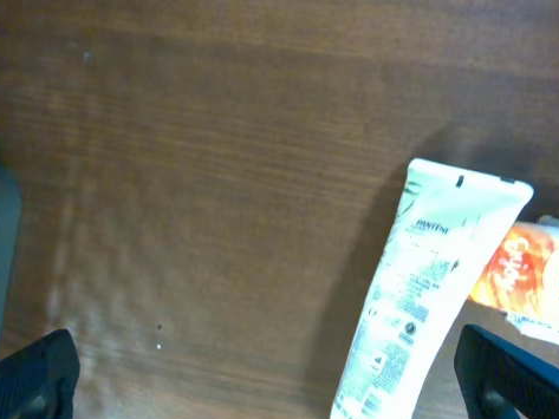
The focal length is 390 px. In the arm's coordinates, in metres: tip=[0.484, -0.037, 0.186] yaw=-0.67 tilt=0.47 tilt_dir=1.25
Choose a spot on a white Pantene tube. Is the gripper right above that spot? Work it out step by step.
White Pantene tube: at (461, 204)
Where the gripper would land: (311, 254)
Gap right in the image ~ 0.092 m
Gap up in the image ~ 0.036 m
Image right, in the arm's axes = (cos(yaw), sin(yaw)) = (cos(-0.67), sin(-0.67)) = (0.784, -0.621)
Image up, in the arm's axes = (-sin(yaw), cos(yaw)) = (0.621, 0.784)
Move = gap right * image right + gap up * image up = 0.092 * (0.784, -0.621) + 0.036 * (0.621, 0.784) = (0.094, -0.029) m
Goal = tip + move = (0.484, -0.037) + (0.094, -0.029) = (0.578, -0.066) m
Distance to move = sqrt(0.094**2 + (-0.029)**2) = 0.098 m
Lined up (within 0.02 m)? 0.098 >= 0.02, so no
